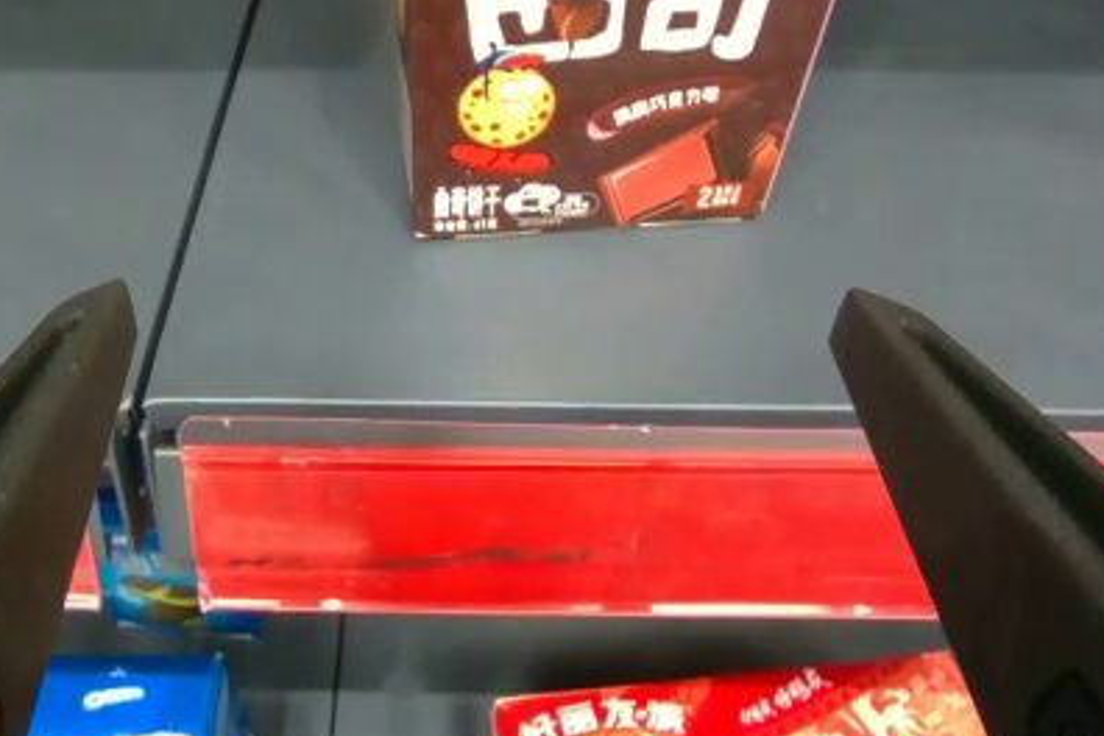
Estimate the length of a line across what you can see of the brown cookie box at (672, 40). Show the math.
True span ≈ 9.3 cm
Edge pixels: (402, 40), (821, 40)
Apparent span = 821 − 402 = 419 px
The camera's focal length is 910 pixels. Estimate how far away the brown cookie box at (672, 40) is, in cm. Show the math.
Distance = focal length × true span / apparent span = 910 × 9.3 / 419 = 20.2 cm
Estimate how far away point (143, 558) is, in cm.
21.7
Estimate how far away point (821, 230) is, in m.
0.236
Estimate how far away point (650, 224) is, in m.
0.236
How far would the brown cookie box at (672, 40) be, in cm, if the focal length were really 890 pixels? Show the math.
Distance = focal length × true span / apparent span = 890 × 9.3 / 419 = 19.8 cm
